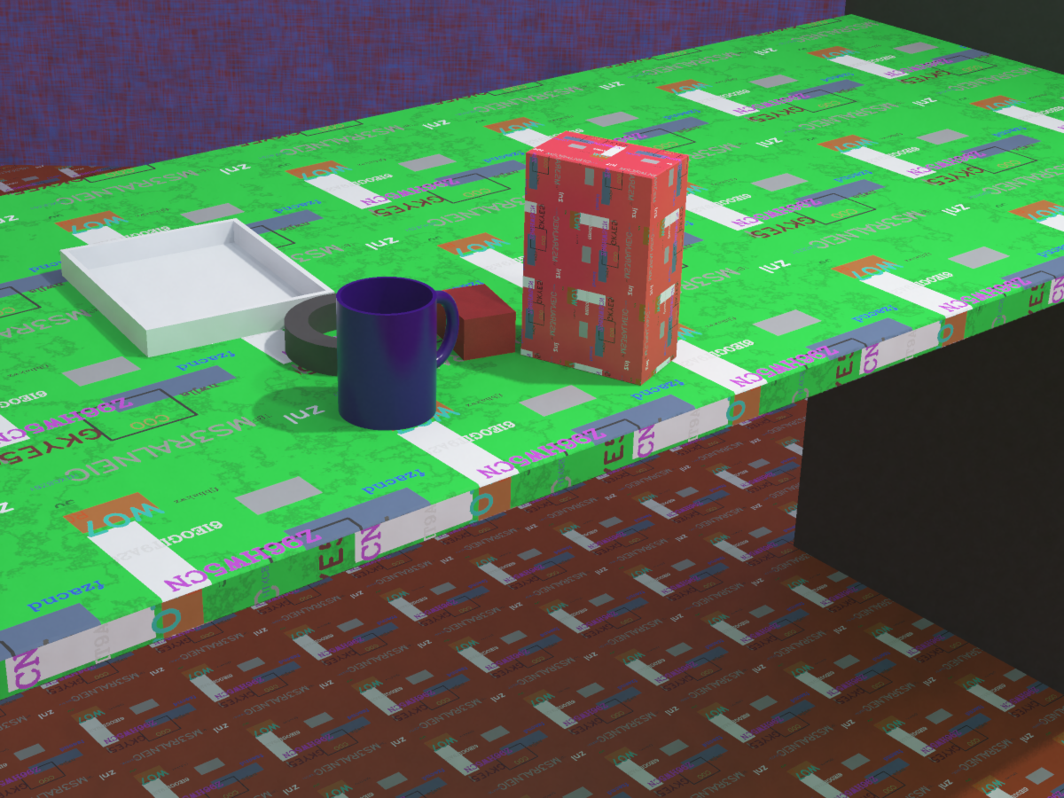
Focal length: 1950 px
The estimated depth of the tray at (190, 285) from the camera is 5.4 feet.
The box at (603, 255) lies at a distance from the tray at (190, 285) of about 1.3 feet.
In this photo, of the mug at (390, 351) and pixel (668, 149), the one closer to the camera is the mug at (390, 351).
The distance from the camera to the box at (603, 255) is 4.8 feet.
Of the two, pixel (488, 751) and the block at (480, 323), the one nearest the camera is the block at (480, 323).
